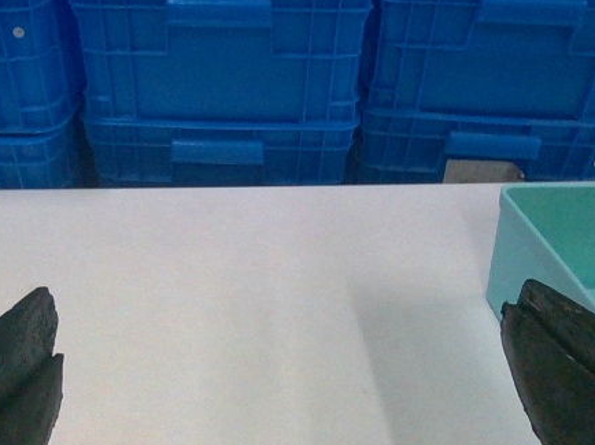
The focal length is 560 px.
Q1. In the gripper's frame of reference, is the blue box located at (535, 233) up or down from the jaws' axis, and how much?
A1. 14.9 cm down

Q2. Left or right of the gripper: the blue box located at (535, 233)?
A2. right

